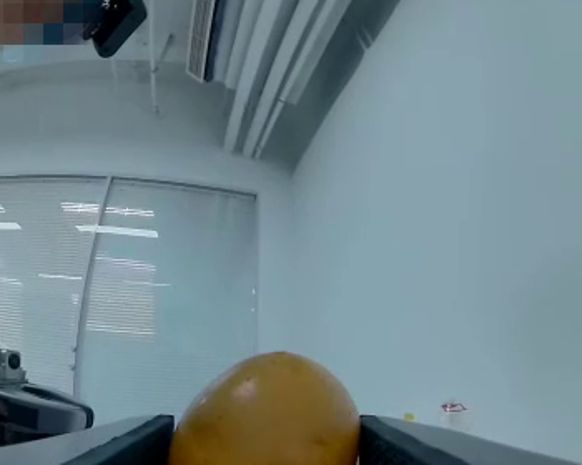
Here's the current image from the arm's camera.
In the depth comparison of the surface at [228, 160] and the surface at [138, 160], the closer one is the surface at [138, 160].
The distance of the round food seen at [265, 464] from the surface at [308, 185] is about 1.9 meters.
Seen from the camera, the surface at [308, 185] lies at a depth of 1.9 meters.
A string stretched from the surface at [228, 160] to the surface at [305, 63] would measure 1.0 meters.
The surface at [305, 63] appears at a camera distance of 1.6 meters.
The camera is separated from the surface at [70, 269] by 1.3 meters.
